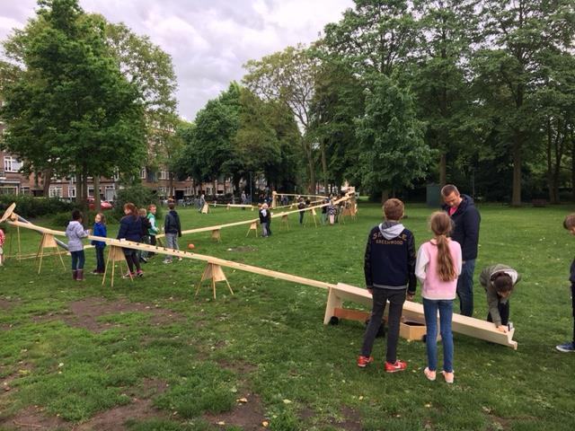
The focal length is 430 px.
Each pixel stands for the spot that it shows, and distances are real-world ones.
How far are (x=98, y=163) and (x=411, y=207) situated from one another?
24.3 metres

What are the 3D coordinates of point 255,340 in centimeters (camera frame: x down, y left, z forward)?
(166, 42, 568)

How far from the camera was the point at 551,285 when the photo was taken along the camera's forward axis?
27.7 feet

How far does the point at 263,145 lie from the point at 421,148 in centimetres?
2500

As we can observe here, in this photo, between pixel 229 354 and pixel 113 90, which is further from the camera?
pixel 113 90

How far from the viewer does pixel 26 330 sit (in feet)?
20.4

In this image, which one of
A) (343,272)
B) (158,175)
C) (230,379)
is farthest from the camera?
(158,175)

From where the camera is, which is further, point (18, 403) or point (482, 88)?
point (482, 88)

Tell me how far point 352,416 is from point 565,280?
23.8 feet

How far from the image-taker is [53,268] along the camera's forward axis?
1123 centimetres

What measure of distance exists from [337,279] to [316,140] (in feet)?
111

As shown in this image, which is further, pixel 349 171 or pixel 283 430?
pixel 349 171

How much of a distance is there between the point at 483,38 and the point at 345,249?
28.4m

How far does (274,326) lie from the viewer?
6.27 meters

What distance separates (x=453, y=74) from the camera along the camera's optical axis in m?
33.3

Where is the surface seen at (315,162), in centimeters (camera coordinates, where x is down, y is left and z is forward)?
(-577, -311, 4700)

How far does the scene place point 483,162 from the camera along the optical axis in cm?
4206

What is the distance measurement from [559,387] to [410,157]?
64.7 ft

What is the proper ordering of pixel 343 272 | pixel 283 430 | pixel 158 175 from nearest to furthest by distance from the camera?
pixel 283 430 → pixel 343 272 → pixel 158 175

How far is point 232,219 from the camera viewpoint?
86.9ft

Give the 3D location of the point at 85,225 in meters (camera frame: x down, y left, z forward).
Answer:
(0.56, 10.85, 23.03)

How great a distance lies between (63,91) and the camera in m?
20.1

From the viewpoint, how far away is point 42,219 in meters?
26.8
